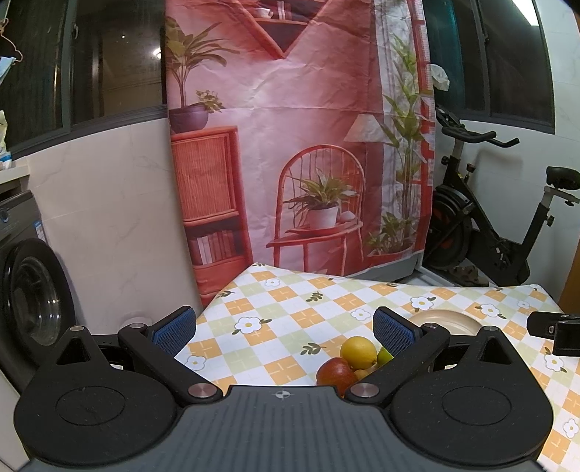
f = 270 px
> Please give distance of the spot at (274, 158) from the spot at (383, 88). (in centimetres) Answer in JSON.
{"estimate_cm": 60.7}
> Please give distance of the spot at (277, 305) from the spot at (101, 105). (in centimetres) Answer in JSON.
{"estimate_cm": 120.5}
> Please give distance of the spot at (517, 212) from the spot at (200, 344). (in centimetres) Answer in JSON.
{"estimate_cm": 165.9}
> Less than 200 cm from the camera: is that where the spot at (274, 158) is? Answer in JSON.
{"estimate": true}
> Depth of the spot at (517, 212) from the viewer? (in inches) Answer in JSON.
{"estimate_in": 46.1}
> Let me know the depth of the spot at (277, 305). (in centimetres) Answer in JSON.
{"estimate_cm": 61.5}
